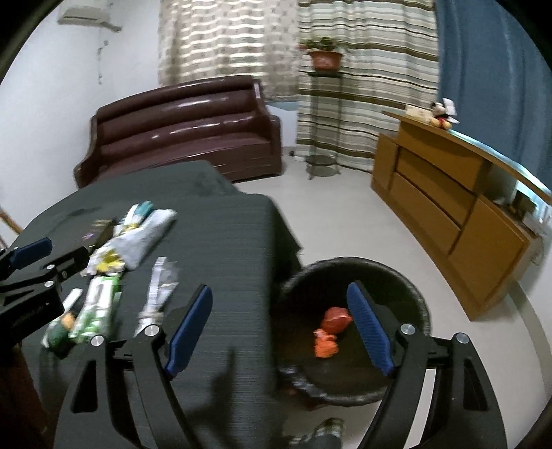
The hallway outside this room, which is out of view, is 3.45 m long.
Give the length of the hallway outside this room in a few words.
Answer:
3.45 m
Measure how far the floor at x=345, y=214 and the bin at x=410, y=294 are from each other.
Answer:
112.7 cm.
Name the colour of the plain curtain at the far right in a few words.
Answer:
Blue
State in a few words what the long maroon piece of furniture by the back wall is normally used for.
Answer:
Sitting on
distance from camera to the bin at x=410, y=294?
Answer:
27.4 cm.
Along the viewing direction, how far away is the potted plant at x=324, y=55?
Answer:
117.0 cm.
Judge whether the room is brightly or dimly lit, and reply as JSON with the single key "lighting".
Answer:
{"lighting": "bright"}
